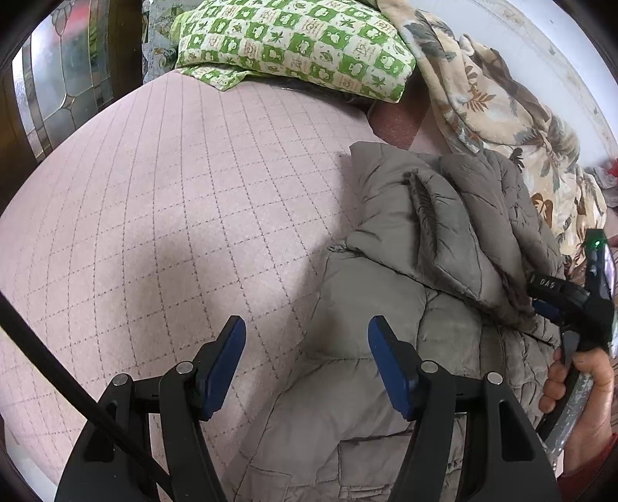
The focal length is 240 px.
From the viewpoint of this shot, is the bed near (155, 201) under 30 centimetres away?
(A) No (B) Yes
B
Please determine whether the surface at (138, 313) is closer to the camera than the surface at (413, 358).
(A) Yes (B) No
B
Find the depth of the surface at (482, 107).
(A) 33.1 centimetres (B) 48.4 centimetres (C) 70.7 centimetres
A
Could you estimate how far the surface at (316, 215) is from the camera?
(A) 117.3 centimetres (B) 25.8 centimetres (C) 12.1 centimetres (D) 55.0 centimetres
B
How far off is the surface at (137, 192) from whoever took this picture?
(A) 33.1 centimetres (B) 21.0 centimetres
B
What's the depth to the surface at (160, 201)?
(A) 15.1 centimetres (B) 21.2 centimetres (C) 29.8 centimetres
B
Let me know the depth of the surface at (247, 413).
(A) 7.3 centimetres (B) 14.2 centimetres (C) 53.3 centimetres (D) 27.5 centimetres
B
